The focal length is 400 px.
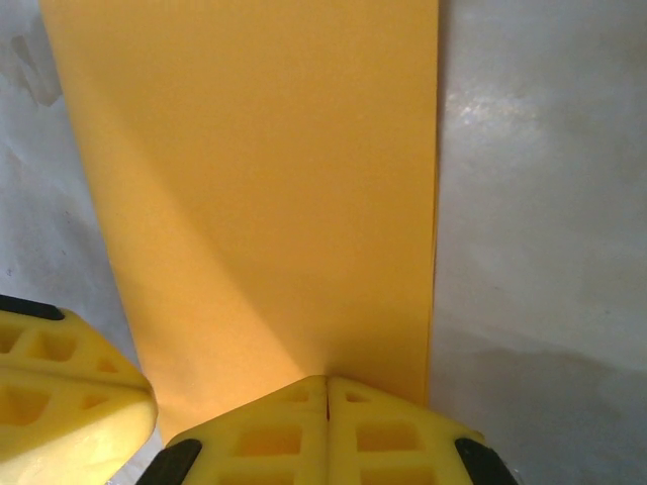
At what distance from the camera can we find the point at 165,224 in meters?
0.110

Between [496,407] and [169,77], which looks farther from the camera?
[169,77]

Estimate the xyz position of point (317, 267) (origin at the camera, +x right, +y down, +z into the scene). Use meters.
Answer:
(-0.001, 0.004, 0.084)

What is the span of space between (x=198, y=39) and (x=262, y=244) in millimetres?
45

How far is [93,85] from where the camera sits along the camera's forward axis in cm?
10.8

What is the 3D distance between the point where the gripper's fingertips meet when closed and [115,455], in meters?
0.056

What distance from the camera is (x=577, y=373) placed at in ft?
0.201

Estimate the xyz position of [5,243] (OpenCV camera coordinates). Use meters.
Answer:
(-0.152, -0.002, 0.188)

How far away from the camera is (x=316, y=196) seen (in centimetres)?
7.8

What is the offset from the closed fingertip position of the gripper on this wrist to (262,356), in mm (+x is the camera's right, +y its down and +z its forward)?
(-17, -7, 10)

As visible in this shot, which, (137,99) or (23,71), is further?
(23,71)

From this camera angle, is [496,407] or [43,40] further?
[43,40]

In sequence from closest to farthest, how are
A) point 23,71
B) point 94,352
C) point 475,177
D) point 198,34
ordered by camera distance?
point 475,177 → point 198,34 → point 94,352 → point 23,71

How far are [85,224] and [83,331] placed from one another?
4.3cm

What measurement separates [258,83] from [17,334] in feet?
0.305

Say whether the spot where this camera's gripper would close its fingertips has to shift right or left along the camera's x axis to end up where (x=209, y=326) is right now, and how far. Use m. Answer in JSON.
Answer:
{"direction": "left", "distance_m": 0.033}

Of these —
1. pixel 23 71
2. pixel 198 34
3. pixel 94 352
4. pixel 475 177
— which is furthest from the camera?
pixel 23 71

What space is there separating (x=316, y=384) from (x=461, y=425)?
0.030 metres

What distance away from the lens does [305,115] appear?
74 millimetres

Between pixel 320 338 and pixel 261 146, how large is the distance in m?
0.044

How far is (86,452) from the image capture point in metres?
0.092

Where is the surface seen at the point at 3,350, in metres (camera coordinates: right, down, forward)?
(-0.085, 0.027, 0.105)

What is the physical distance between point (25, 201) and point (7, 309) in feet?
0.236

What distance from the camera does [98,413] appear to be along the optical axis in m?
0.093

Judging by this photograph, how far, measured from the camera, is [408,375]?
79mm

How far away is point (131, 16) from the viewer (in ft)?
0.303

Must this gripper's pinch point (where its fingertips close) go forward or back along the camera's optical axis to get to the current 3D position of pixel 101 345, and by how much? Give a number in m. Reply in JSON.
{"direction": "forward", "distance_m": 0.018}
